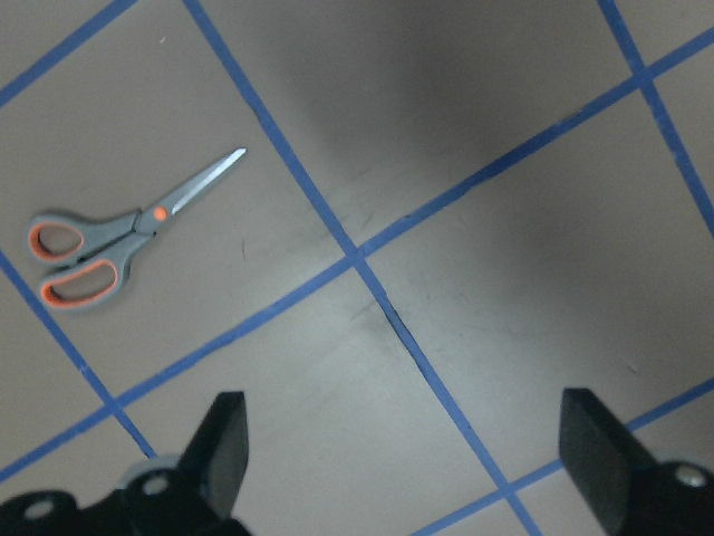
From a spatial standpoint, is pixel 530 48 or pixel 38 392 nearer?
pixel 530 48

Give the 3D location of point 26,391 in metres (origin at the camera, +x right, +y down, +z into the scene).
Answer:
(-0.272, 0.101, 0.416)

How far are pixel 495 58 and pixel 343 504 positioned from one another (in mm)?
368

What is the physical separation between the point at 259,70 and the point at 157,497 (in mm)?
340

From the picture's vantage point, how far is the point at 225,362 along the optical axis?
0.41 meters

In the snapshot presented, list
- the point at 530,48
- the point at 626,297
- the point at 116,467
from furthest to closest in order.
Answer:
the point at 116,467 > the point at 626,297 > the point at 530,48

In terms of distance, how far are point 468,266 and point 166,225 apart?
23.3 centimetres

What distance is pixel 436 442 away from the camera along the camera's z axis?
41.7 cm

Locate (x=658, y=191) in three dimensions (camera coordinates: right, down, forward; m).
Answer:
(0.218, -0.055, 0.378)

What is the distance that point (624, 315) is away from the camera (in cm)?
39.4

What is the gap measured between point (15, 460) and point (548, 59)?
0.53 meters

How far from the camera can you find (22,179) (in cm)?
39.0

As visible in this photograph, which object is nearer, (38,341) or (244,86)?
(244,86)

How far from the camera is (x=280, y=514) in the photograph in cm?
43.1

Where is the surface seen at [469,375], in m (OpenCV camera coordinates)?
(0.085, 0.086, 0.407)

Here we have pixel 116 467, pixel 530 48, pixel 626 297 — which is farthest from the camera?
pixel 116 467

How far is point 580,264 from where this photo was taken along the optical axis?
38.9 centimetres

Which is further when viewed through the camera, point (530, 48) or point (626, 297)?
point (626, 297)

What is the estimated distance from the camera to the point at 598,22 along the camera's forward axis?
0.36 meters

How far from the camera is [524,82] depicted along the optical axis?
1.211 feet

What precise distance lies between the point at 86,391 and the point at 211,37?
0.29 m

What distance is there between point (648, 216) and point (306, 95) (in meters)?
0.27

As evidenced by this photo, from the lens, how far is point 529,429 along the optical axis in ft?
1.35
